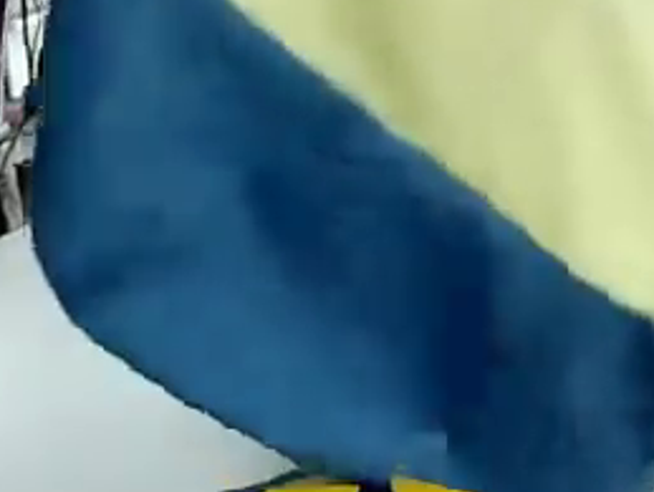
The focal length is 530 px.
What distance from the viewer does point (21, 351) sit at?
1.201 feet

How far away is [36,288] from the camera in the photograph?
47.7 centimetres

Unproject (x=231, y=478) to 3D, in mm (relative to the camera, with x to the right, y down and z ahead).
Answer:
(-48, 114, 244)

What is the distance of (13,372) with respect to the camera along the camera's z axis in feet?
1.113

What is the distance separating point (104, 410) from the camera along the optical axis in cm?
29.7

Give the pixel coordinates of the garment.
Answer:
[352,107]

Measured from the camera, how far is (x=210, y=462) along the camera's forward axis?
0.831ft

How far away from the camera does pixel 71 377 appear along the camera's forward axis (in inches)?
13.14

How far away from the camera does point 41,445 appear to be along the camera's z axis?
0.875 ft

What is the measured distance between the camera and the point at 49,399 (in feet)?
1.014
